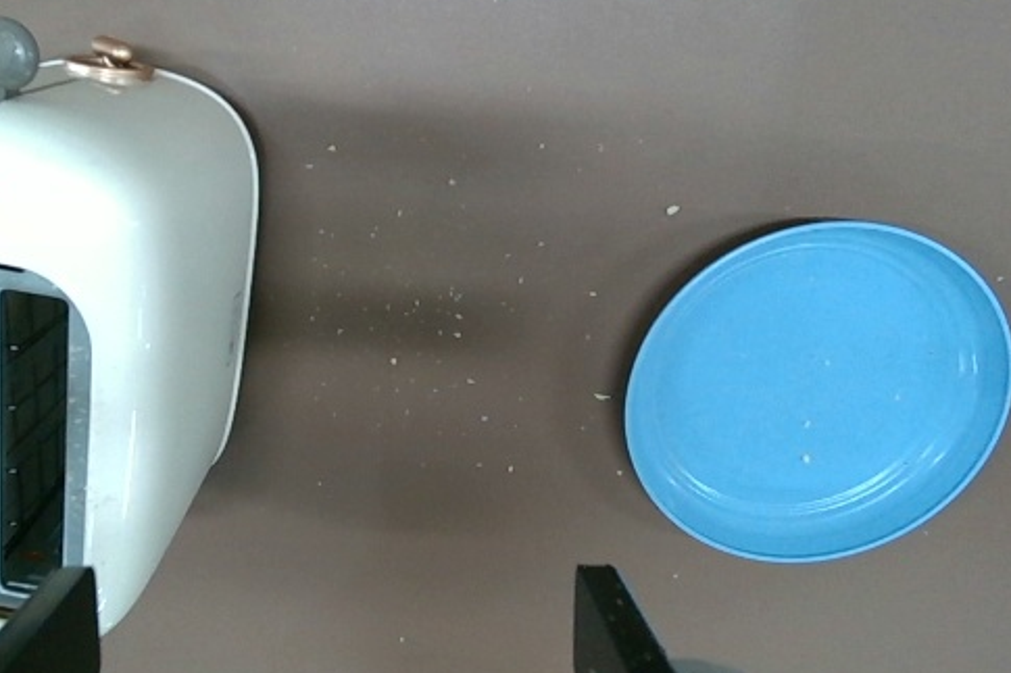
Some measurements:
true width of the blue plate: 7.9 inches.
